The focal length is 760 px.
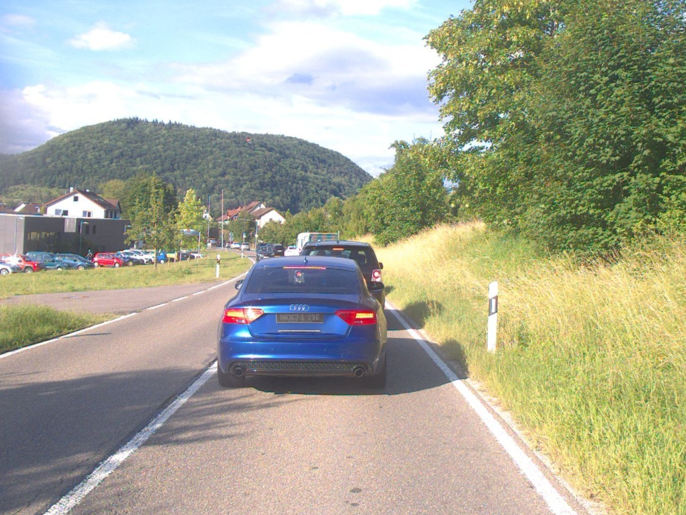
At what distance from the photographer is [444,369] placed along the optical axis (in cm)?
975

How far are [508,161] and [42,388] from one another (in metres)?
19.1

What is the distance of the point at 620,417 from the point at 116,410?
14.6 feet

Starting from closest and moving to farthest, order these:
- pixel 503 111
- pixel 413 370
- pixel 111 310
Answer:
1. pixel 413 370
2. pixel 111 310
3. pixel 503 111

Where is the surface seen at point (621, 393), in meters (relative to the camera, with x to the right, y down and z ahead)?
(2.62, 1.22, 7.11)

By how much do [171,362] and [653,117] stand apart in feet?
40.6

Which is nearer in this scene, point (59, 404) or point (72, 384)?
point (59, 404)

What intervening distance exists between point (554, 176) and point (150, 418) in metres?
13.6

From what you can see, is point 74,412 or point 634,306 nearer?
point 74,412

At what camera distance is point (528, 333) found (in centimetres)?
1149

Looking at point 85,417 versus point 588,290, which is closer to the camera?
point 85,417

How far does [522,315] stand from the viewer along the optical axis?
42.7 ft

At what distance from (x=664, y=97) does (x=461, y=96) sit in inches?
377

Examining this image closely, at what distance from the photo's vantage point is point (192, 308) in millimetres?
18843

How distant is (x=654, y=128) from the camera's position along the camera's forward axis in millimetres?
16690

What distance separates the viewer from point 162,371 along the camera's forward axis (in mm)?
9296

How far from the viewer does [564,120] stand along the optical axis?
18142 millimetres

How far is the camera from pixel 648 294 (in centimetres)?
1098

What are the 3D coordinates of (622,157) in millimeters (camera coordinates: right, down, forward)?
(6927, -2368, 18603)

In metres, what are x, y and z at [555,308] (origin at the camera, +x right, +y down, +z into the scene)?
(3.36, 0.76, 11.92)

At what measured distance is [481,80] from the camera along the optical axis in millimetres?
24581

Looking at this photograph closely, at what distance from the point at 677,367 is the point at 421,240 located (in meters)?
42.3

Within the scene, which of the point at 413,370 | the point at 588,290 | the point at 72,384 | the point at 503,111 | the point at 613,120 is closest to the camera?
the point at 72,384
